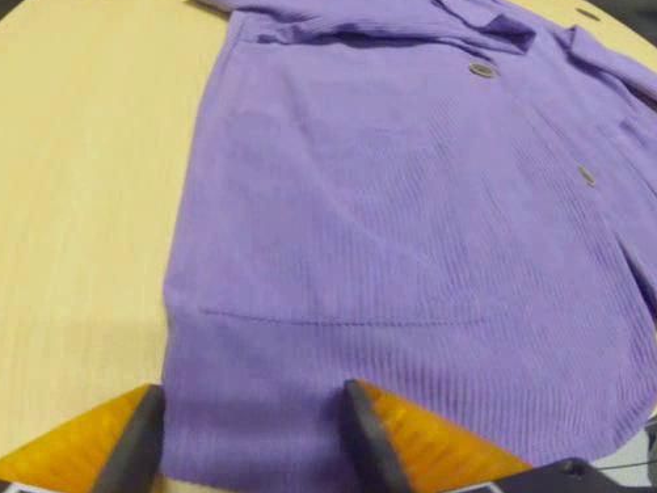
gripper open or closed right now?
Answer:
The gripper is open, with a wide gap between its fingers.
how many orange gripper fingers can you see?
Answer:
two
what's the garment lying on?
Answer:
a pale wood table
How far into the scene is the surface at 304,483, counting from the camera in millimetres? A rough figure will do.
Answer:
139 mm.
